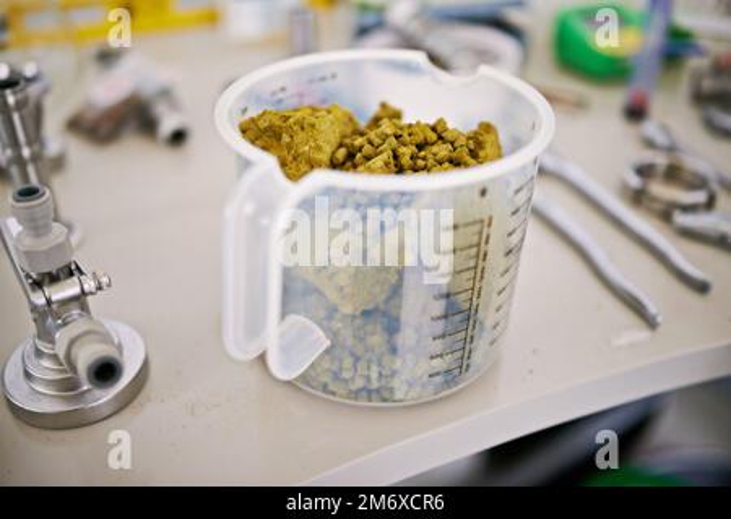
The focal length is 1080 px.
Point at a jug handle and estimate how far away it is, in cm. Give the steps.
Pixel: (260, 279)
Edge pixels: (246, 171), (276, 377)
Size in the image = √((276 - 246)² + (377 - 171)²) = 208 px
Physical size ≈ 7.6 cm
Depth = focal length × physical size / size in the image = 1080 × 7.6 / 208 = 39.5 cm
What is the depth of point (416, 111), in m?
0.501
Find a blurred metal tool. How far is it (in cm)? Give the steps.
Pixel: (626, 219)
Edge pixels: (545, 153), (709, 289)
Size in the image = √((709 - 545)² + (289 - 153)²) = 213 px
Physical size ≈ 11.0 cm
Depth = focal length × physical size / size in the image = 1080 × 11.0 / 213 = 55.8 cm
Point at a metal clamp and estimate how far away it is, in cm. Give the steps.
Pixel: (670, 184)
Edge pixels: (624, 175), (715, 195)
Size in the image = √((715 - 624)² + (195 - 175)²) = 93 px
Physical size ≈ 5.1 cm
Depth = focal length × physical size / size in the image = 1080 × 5.1 / 93 = 59.2 cm
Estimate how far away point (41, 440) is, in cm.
43.7
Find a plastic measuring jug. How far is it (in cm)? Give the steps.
Pixel: (376, 294)
Edge pixels: (320, 391), (434, 67)
Size in the image = √((434 - 320)² + (391 - 67)²) = 343 px
Physical size ≈ 13.4 cm
Depth = focal length × physical size / size in the image = 1080 × 13.4 / 343 = 42.2 cm
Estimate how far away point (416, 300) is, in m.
0.417
